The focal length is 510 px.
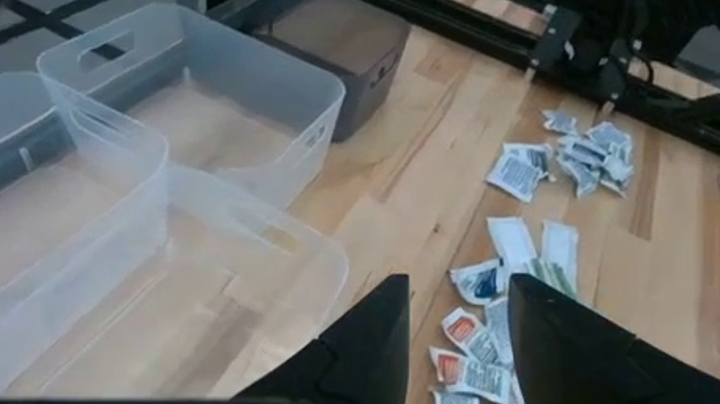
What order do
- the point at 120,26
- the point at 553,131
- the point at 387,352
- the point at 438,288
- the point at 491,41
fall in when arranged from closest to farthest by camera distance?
1. the point at 387,352
2. the point at 438,288
3. the point at 120,26
4. the point at 553,131
5. the point at 491,41

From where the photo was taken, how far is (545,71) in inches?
24.89

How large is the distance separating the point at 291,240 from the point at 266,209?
8.1cm

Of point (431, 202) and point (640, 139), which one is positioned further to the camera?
point (640, 139)

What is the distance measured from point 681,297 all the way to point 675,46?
1856 mm

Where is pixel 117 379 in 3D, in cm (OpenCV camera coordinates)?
(-14.6, 10.8, 32.5)

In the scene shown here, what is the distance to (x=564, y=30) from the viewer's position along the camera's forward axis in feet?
2.042

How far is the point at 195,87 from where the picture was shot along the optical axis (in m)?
0.521

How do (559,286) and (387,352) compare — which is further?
(559,286)

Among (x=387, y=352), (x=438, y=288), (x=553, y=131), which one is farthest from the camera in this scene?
(x=553, y=131)

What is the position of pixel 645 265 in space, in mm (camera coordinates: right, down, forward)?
(265, 60, 448)

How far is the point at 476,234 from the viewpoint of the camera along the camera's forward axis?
17.57 inches

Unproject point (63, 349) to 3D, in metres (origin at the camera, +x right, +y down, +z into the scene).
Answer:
(-0.182, 0.092, 0.335)

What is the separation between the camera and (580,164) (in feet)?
1.724

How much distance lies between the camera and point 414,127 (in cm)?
53.8

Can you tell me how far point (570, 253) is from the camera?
444 millimetres

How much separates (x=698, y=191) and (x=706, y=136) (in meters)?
0.099

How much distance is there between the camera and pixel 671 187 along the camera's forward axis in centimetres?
53.3

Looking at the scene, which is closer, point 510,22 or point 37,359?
point 37,359

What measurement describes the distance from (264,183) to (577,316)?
12.03 inches

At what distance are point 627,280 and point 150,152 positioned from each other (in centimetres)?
40.3

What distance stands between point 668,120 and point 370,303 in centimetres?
64.7

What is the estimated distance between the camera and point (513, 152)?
1.742ft
